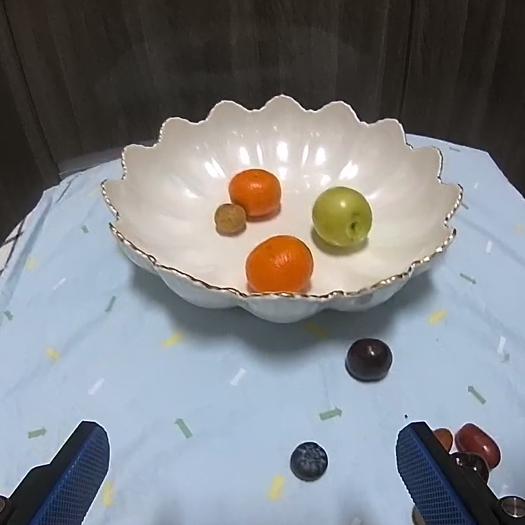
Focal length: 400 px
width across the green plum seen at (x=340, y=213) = 4.8 cm.
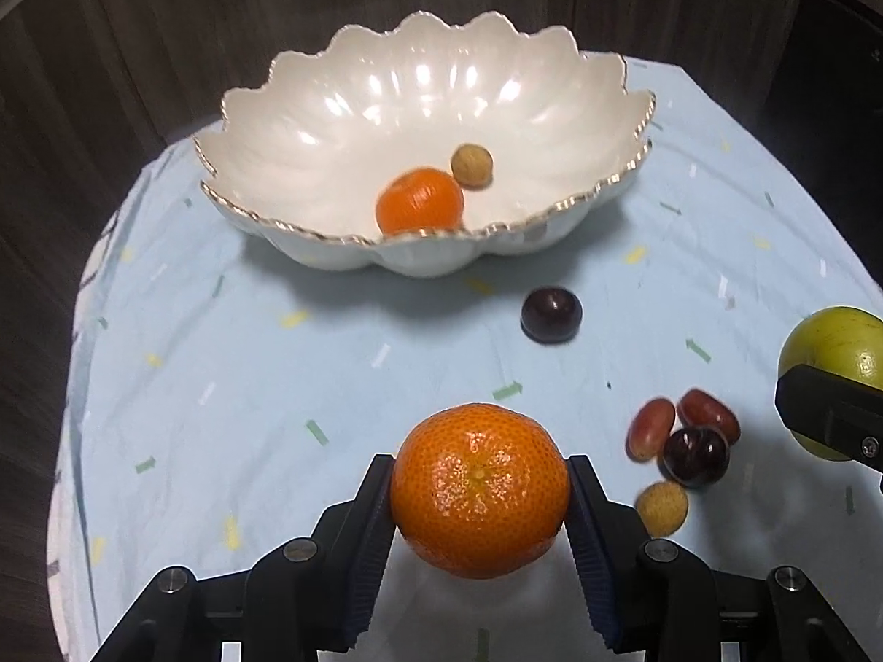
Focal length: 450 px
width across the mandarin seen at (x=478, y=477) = 4.2 cm.
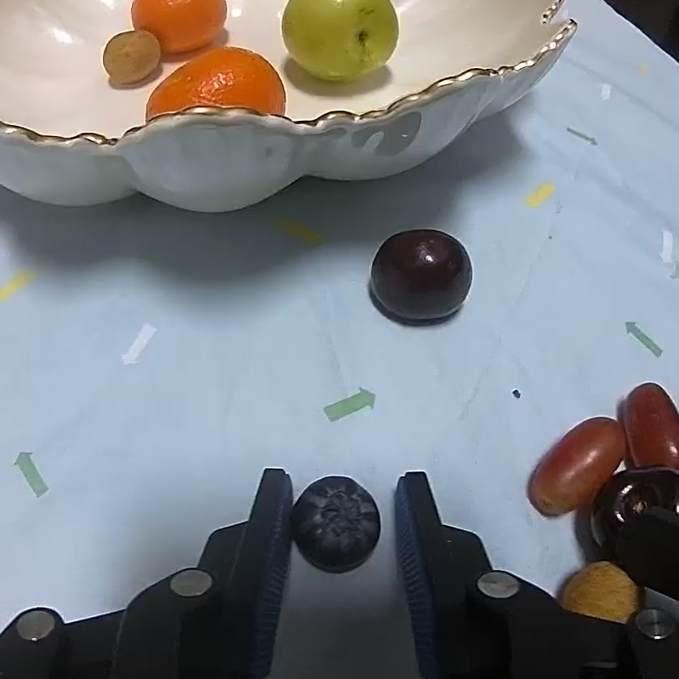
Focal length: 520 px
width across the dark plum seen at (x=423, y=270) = 2.9 cm.
